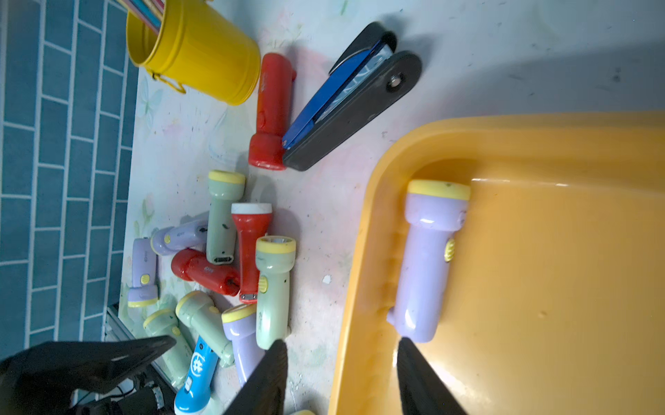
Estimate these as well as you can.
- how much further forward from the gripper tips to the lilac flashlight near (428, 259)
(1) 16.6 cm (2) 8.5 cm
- (2) 8.5 cm
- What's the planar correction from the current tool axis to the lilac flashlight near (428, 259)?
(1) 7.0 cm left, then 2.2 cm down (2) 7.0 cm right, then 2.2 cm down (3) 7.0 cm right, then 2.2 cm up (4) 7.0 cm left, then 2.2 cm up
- (2) 7.0 cm right, then 2.2 cm down
